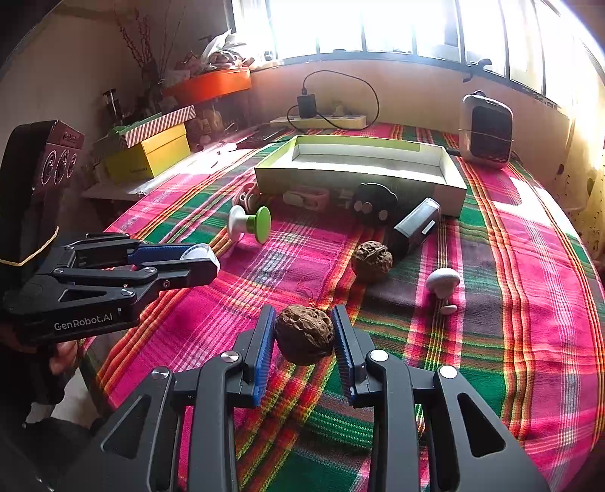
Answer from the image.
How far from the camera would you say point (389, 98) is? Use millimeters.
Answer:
502 millimeters
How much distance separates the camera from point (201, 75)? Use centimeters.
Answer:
44.8 centimeters
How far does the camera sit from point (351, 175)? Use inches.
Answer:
8.9 inches
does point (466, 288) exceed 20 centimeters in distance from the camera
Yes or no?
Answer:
no
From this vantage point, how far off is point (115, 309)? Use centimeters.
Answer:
7.7 centimeters
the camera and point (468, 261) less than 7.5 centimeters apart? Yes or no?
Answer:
no
